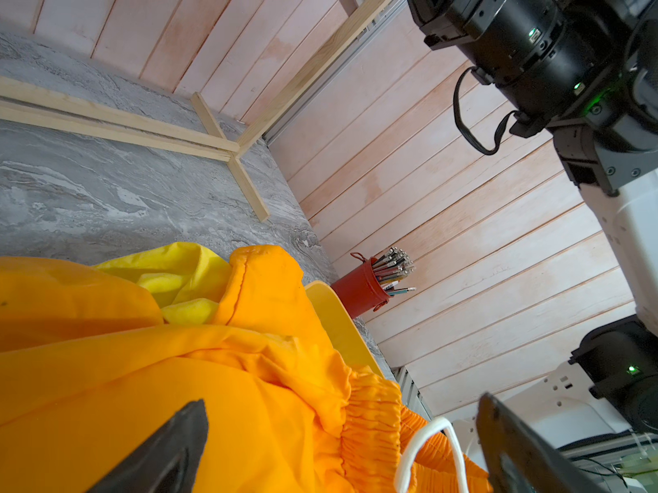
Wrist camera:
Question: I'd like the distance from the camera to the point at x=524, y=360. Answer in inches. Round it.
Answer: ~25 inches.

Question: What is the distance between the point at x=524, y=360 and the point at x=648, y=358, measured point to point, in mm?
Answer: ~402 millimeters.

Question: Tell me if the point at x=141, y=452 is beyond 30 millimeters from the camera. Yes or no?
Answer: Yes.

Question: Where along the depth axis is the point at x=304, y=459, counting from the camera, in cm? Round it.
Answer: ~14 centimeters.

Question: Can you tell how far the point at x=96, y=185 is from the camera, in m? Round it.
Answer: ~0.32 meters.

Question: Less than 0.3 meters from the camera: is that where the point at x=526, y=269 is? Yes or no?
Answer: No.

